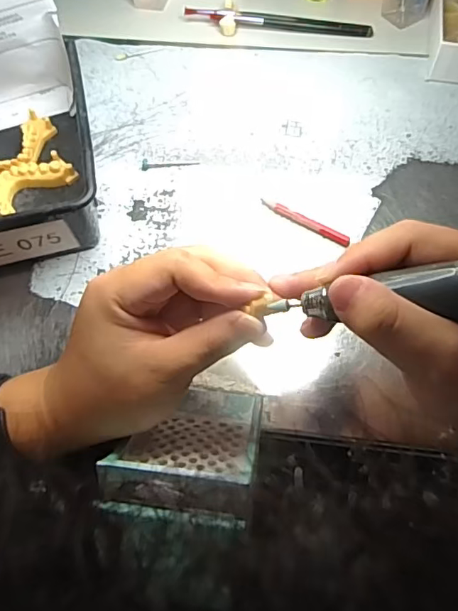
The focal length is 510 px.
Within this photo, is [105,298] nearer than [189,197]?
Yes

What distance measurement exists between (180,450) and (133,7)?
47.5 centimetres

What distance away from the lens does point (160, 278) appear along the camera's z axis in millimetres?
249

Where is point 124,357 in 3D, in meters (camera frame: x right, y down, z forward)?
(-0.051, 0.025, 0.254)

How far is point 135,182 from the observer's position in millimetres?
422

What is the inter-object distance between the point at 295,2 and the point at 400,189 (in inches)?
10.95

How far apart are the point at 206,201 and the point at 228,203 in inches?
0.73

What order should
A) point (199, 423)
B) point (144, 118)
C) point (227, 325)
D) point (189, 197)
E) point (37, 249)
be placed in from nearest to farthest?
point (227, 325), point (199, 423), point (37, 249), point (189, 197), point (144, 118)

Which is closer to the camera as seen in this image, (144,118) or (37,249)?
(37,249)

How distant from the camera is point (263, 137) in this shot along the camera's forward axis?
0.435m

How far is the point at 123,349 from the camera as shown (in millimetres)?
254

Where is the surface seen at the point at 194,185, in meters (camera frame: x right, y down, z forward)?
(-0.029, -0.100, 0.416)

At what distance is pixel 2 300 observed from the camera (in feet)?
1.256

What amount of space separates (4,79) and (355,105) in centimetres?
31.2

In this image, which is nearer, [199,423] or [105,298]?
[105,298]

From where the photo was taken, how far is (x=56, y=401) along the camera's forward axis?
26.9 centimetres

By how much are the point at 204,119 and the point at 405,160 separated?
0.592 ft

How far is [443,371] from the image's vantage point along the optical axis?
206 mm

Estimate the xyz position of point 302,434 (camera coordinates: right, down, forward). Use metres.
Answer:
(0.049, 0.083, 0.340)

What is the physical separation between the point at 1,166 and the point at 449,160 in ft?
1.224

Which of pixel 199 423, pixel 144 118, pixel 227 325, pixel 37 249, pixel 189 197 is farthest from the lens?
pixel 144 118

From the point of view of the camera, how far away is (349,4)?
0.521 metres

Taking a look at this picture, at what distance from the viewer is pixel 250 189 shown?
40.8 cm
